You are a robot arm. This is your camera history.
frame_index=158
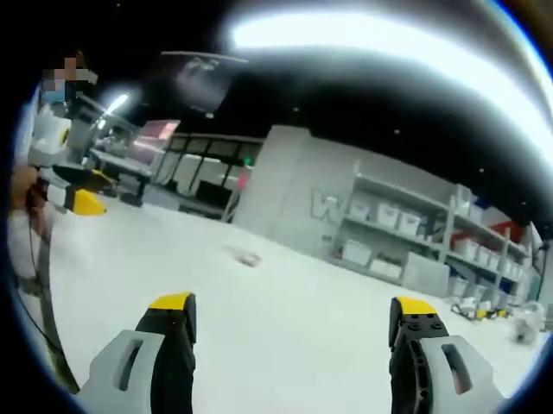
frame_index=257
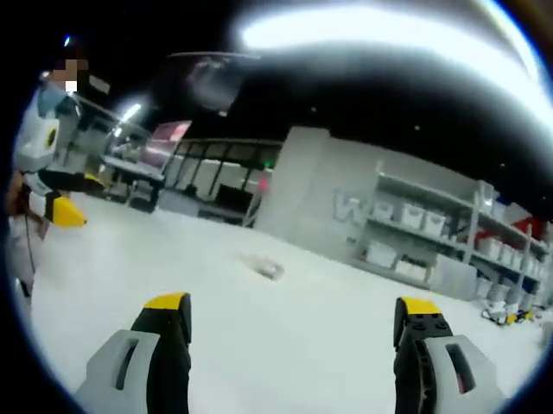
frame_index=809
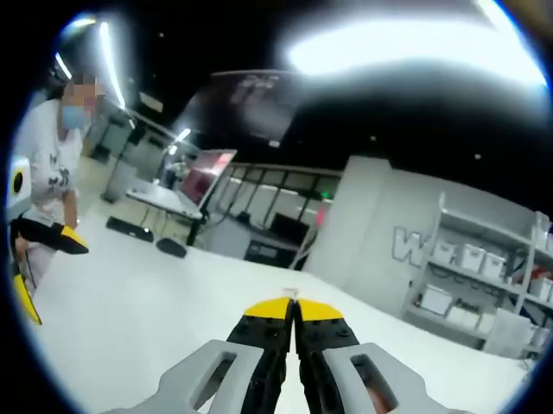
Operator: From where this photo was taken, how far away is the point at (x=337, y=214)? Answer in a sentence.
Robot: Its depth is about 2.87 m.
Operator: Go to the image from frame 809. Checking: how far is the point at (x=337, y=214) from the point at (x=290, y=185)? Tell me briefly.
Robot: About 1.85 m, straight-line.
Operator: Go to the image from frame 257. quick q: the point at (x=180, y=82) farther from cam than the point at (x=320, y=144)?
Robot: no
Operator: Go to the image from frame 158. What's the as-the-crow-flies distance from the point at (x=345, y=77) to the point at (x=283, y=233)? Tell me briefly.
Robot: Roughly 2.49 m.
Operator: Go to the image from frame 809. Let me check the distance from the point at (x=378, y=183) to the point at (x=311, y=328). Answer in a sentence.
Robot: It comes to 2.97 m.
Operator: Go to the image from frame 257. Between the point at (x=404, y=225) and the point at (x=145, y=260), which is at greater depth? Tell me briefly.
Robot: The point at (x=404, y=225), I'd say.
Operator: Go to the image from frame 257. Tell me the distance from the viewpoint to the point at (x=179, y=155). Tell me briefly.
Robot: Close to 4.76 m.
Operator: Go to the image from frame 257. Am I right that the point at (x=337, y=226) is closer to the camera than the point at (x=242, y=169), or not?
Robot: yes
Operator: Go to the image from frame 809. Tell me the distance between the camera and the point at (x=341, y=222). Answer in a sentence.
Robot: The camera is 2.78 m from the point at (x=341, y=222).
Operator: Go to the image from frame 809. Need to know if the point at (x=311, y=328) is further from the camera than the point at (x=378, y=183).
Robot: no
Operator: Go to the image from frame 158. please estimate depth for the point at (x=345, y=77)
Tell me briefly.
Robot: Approximately 1.75 m.
